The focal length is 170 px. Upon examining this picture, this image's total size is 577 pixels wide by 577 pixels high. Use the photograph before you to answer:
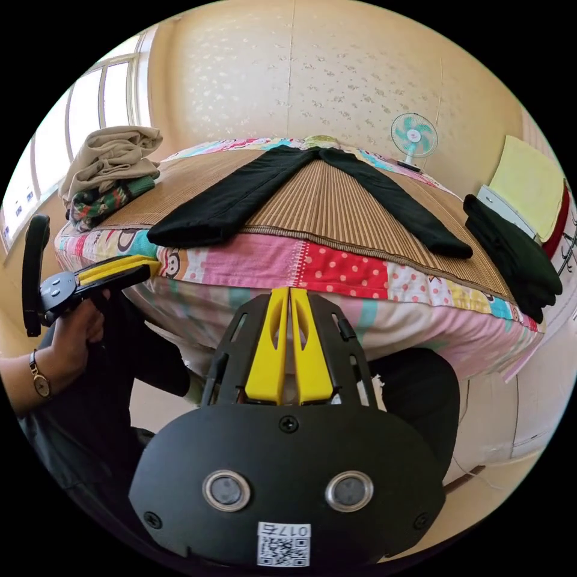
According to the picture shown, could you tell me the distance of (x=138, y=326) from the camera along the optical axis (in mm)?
275

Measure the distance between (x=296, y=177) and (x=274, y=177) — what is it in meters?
0.071

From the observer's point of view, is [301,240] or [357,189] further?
[357,189]

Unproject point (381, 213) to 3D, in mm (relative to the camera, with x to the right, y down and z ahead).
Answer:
(183, -163, 282)

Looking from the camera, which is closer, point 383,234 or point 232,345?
point 232,345

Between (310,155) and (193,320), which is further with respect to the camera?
(310,155)

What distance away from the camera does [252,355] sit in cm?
7.2

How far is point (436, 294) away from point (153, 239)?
383 millimetres

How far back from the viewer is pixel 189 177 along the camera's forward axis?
39.5 centimetres

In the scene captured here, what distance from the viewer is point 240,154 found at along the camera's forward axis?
609 mm

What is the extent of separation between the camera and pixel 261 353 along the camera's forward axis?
0.073m

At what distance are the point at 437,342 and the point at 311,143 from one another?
1.262m

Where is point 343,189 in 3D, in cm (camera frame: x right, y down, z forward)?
(12.9, -25.1, 34.3)

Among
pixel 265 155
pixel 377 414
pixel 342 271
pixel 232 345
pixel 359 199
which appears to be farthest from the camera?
pixel 265 155

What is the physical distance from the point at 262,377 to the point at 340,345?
0.039 metres

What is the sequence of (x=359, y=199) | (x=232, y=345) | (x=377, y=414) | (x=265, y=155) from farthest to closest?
(x=265, y=155) > (x=359, y=199) > (x=232, y=345) > (x=377, y=414)

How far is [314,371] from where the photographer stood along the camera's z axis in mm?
66

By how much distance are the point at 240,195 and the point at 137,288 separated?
24.7 cm

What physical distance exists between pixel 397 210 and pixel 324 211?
0.587ft

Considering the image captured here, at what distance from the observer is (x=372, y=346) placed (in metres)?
0.195

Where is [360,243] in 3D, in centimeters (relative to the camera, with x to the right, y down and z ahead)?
(9.3, -6.9, 20.4)

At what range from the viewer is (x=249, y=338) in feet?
0.262

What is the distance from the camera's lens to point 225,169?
0.430 m
